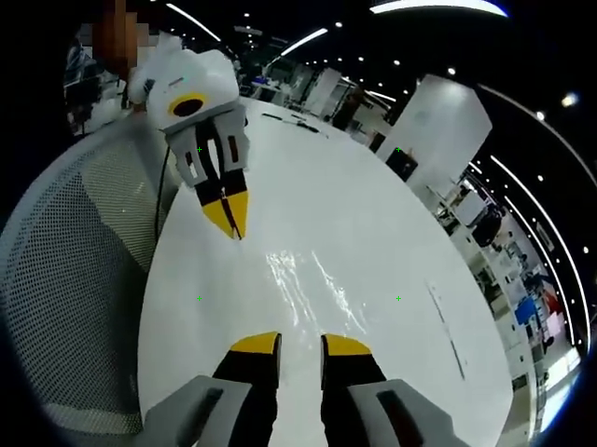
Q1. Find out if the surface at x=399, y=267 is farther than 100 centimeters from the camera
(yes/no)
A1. no

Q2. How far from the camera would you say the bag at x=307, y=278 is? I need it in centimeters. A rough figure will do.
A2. 29 centimeters

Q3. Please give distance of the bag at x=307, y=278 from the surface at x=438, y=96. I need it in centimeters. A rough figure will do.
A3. 280 centimeters

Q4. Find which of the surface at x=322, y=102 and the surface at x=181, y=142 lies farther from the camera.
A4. the surface at x=322, y=102

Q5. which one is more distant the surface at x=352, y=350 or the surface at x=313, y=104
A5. the surface at x=313, y=104

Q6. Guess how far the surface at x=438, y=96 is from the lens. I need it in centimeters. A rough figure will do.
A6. 151 centimeters

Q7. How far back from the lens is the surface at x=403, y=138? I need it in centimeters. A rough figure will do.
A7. 201 centimeters

